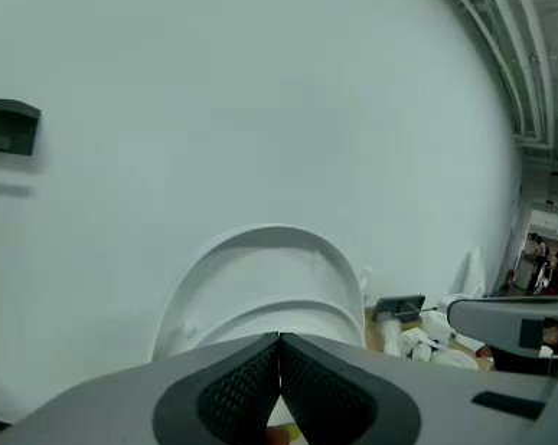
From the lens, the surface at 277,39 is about 468 mm away.
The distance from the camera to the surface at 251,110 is 485 mm.
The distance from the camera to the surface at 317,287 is 360 mm.
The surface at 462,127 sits 980 mm from the camera.
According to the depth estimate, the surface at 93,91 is 322 mm from the camera.
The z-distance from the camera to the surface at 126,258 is 421 mm.
